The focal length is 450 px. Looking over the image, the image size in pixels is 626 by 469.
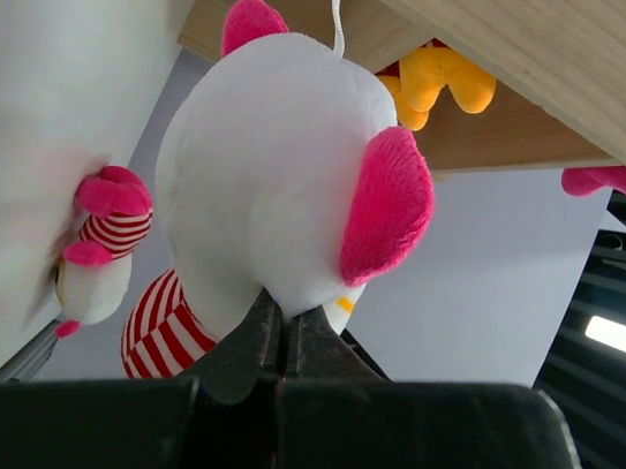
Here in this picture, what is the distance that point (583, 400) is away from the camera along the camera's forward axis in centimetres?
234.3

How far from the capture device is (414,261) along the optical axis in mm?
892

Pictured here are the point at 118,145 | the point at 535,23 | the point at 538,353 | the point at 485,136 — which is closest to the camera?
the point at 535,23

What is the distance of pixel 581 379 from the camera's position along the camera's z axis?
2375 mm

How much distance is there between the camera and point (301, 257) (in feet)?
0.41

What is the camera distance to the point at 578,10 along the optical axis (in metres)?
0.35

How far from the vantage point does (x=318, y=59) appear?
14.6 centimetres

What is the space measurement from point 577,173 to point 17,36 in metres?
0.49

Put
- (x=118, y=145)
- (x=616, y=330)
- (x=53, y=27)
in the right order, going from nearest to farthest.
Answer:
(x=53, y=27)
(x=118, y=145)
(x=616, y=330)

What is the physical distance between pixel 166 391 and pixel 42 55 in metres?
0.27

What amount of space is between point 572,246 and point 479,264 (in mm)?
233

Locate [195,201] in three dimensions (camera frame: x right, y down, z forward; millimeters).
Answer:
(-37, -10, 142)

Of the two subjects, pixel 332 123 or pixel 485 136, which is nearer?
pixel 332 123

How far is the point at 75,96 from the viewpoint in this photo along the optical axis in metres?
0.32

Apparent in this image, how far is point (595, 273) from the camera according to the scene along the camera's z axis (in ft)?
7.98

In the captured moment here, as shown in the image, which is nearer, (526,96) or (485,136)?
(526,96)

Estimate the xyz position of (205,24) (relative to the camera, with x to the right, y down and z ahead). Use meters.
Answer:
(-0.154, -0.301, 0.650)

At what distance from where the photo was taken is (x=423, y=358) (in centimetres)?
92.6

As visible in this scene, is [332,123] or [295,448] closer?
[295,448]

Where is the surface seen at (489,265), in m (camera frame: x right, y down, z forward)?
(0.366, 0.065, 0.935)

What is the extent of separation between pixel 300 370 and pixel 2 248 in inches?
12.53

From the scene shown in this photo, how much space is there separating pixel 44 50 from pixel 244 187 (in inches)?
7.24
